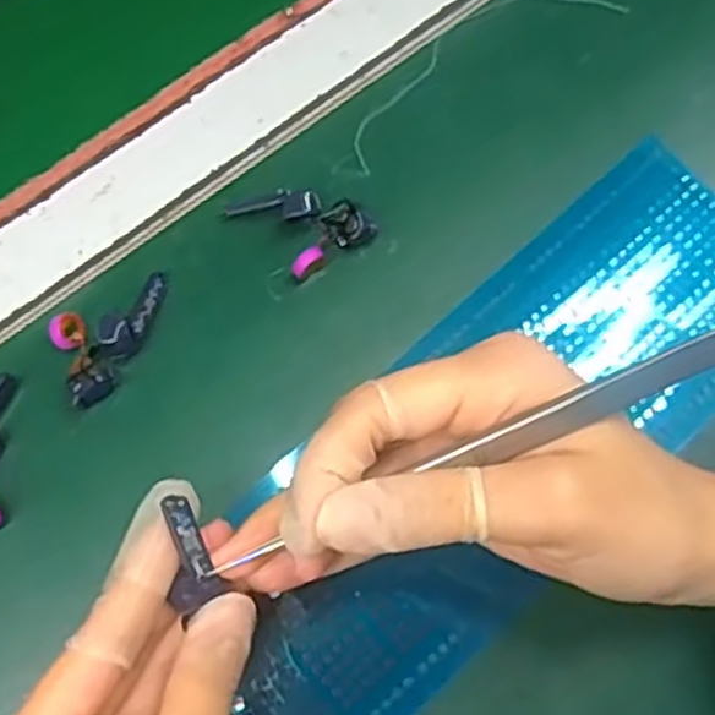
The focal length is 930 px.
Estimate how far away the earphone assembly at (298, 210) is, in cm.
33.3
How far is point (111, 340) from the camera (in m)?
0.312
